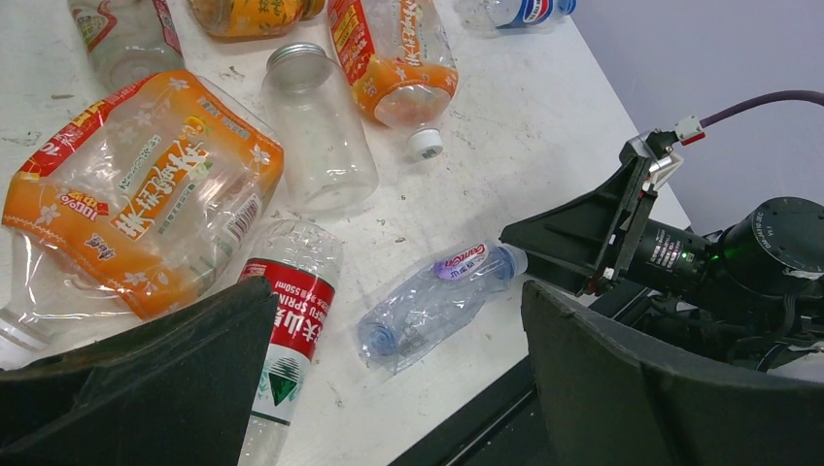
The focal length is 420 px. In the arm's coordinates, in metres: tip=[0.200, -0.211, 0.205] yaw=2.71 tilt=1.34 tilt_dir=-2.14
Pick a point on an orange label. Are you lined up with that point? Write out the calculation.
Orange label: at (258, 18)
Spot straight below the gripper: (295, 342)
Gap right in the image ≈ -0.059 m
Gap up in the image ≈ 0.267 m
Image right, in the arm's axes = (cos(yaw), sin(yaw)) = (cos(2.71), sin(2.71)) = (-0.908, 0.418)
Image up, in the arm's axes = (-sin(yaw), cos(yaw)) = (-0.418, -0.908)
Move = gap right × image right + gap up × image up = -0.059 × (-0.908, 0.418) + 0.267 × (-0.418, -0.908) = (-0.058, -0.267) m
New position = tip + move = (0.200, -0.211) + (-0.058, -0.267) = (0.142, -0.478) m
Length of the move = √((-0.058)² + (-0.267)²) = 0.273 m
Lined up (within 0.02 m)? 0.273 ≥ 0.02, so no
